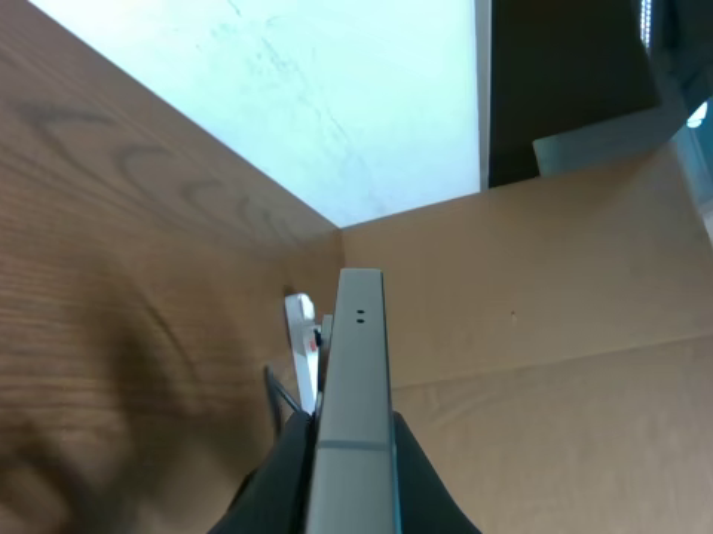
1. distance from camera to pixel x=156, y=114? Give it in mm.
524
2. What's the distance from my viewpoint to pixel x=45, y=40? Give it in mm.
386
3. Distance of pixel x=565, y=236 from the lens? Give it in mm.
1046
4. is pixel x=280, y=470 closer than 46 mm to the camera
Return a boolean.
false
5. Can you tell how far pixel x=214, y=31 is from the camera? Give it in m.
0.454
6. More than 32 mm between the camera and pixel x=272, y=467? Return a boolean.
true
